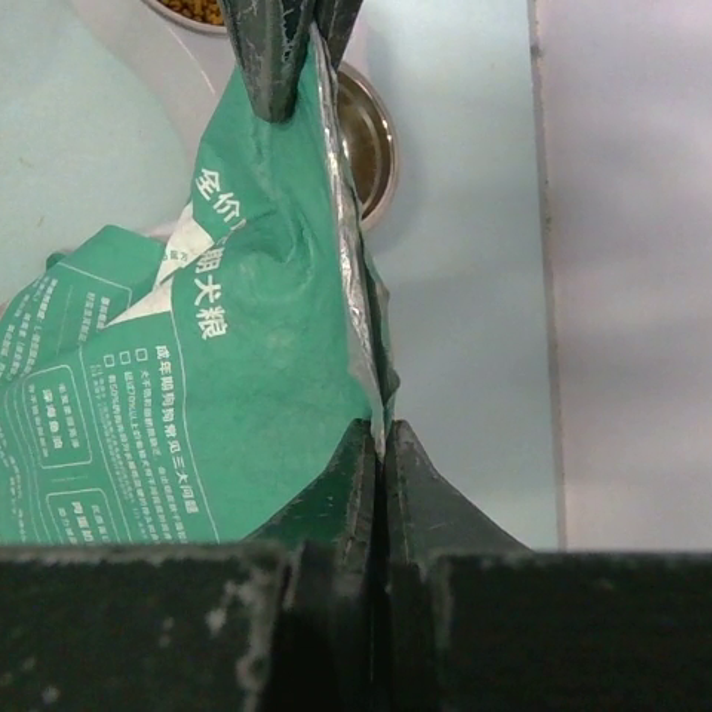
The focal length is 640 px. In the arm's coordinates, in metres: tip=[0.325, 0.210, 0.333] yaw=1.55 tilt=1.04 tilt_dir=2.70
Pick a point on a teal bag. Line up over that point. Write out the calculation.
Teal bag: pixel (174, 374)
Going straight down, the gripper lands at: (98, 396)
Offset right in the image ≈ -0.032 m (as if seen from straight overhead; perspective puts the point's pixel right of the landing spot)
Offset up in the image ≈ 0.014 m
Image right, in the arm's axes = (cos(yaw), sin(yaw)) = (cos(1.55), sin(1.55)) = (0.021, 1.000)
Image up, in the arm's axes = (-sin(yaw), cos(yaw)) = (-1.000, 0.021)
Move = offset right × image right + offset up × image up = -0.032 × (0.021, 1.000) + 0.014 × (-1.000, 0.021) = (-0.015, -0.032) m
New position = tip + move = (0.325, 0.210) + (-0.015, -0.032) = (0.310, 0.178) m
Length of the move = √((-0.015)² + (-0.032)²) = 0.035 m
Lined up before moving (within 0.02 m)? 0.035 ≥ 0.02, so no
